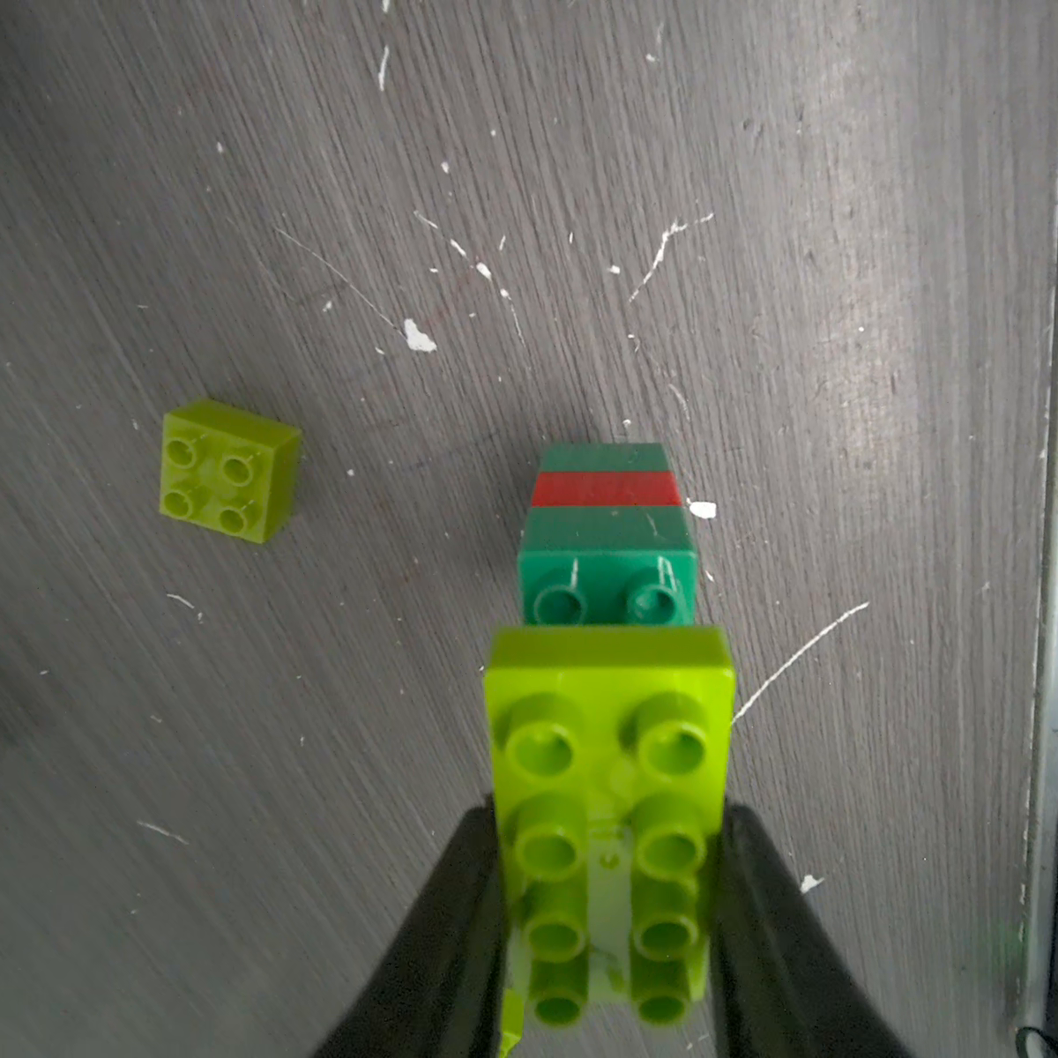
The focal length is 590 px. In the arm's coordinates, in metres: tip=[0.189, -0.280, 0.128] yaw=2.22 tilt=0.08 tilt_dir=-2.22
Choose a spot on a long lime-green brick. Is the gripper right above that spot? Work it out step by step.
Long lime-green brick: pixel (610, 696)
Spot straight below the gripper: (598, 843)
Gap right in the picture ~ 0.001 m
Gap up in the picture ~ 0.042 m
Picture right, in the arm's axes = (cos(yaw), sin(yaw)) = (cos(2.22), sin(2.22)) = (-0.605, 0.797)
Picture up, in the arm's axes = (-sin(yaw), cos(yaw)) = (-0.797, -0.605)
Move = gap right * picture right + gap up * picture up = 0.001 * (-0.605, 0.797) + 0.042 * (-0.797, -0.605) = (-0.034, -0.025) m
New position = tip + move = (0.189, -0.280) + (-0.034, -0.025) = (0.155, -0.305) m
Distance to move = sqrt((-0.034)**2 + (-0.025)**2) = 0.042 m
Lined up (within 0.02 m)? 0.042 >= 0.02, so no
